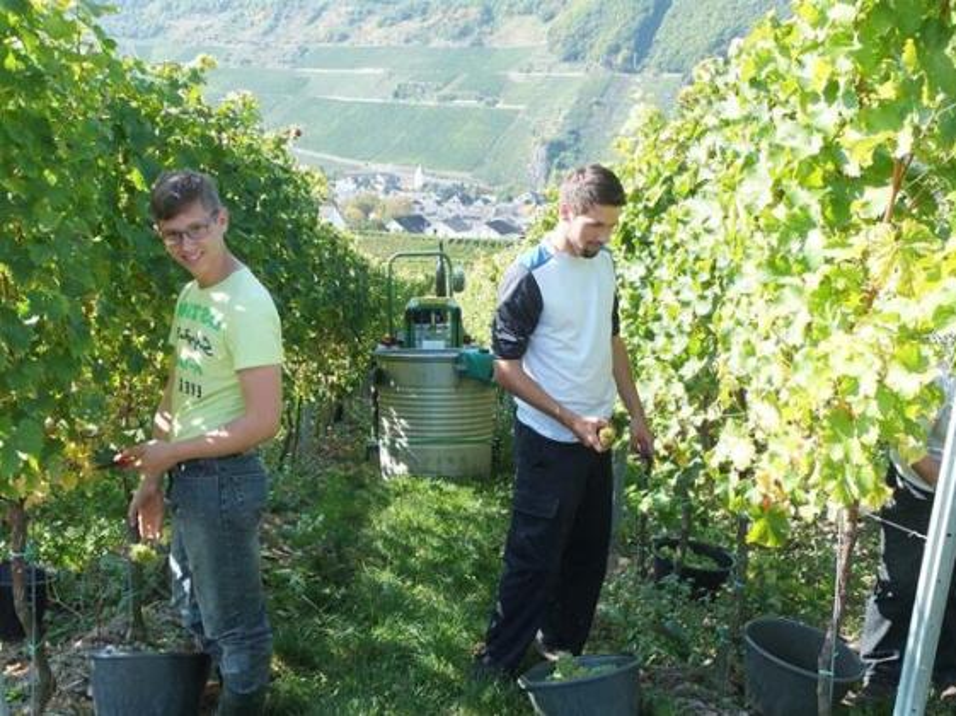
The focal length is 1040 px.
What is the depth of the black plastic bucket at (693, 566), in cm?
446.9
